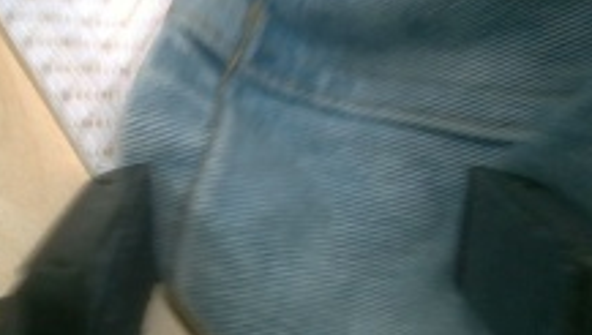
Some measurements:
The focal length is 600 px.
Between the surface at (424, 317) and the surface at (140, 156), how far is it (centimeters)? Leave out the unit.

5.2

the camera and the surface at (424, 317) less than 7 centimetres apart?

no

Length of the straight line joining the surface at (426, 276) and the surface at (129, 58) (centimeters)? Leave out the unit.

6.3

